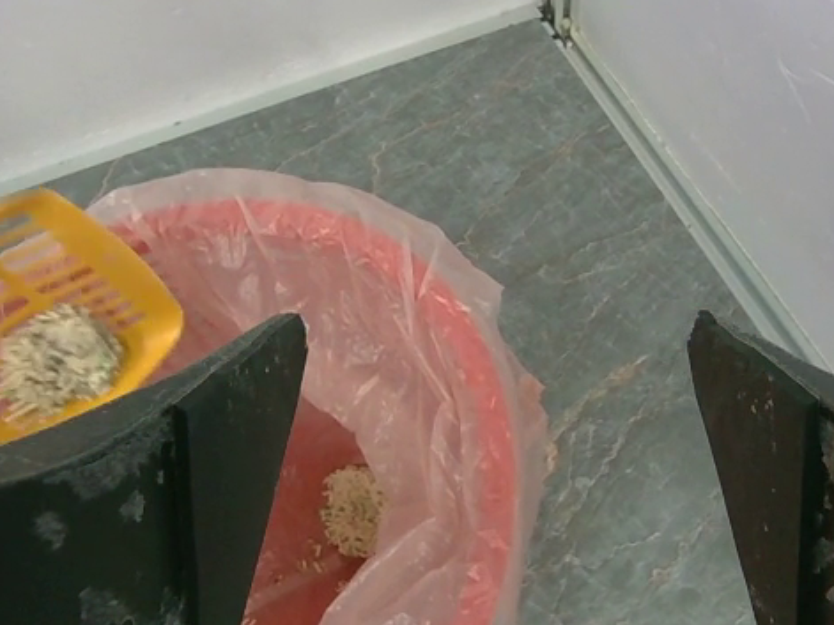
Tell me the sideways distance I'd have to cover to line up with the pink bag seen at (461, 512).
left by 1.3 cm
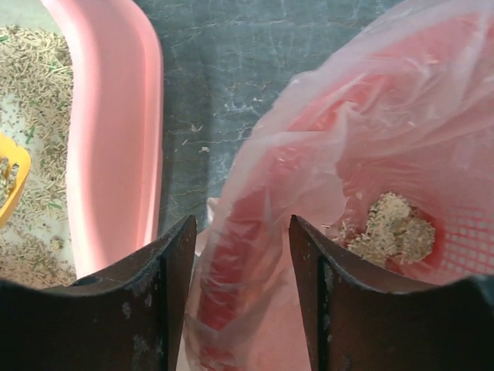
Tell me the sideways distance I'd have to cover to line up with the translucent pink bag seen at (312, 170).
right by 2.9 cm
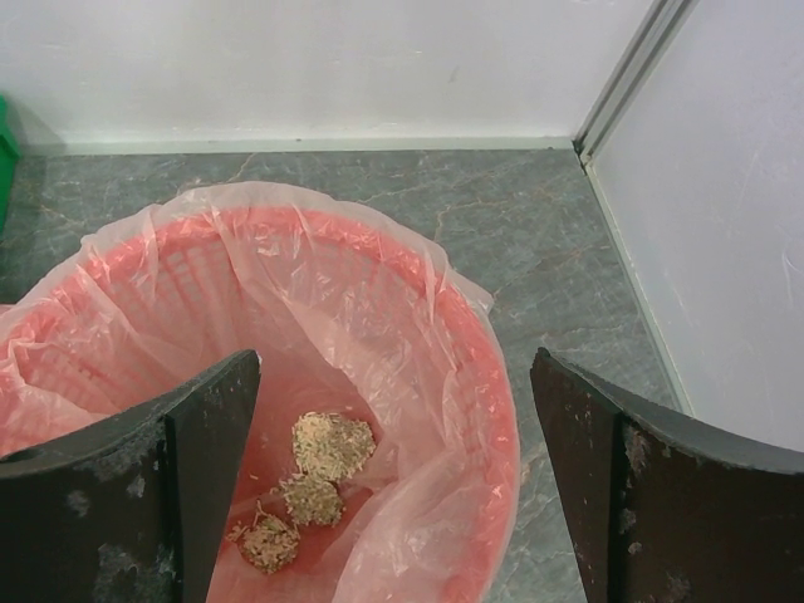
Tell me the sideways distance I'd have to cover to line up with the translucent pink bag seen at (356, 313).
left by 2.4 cm
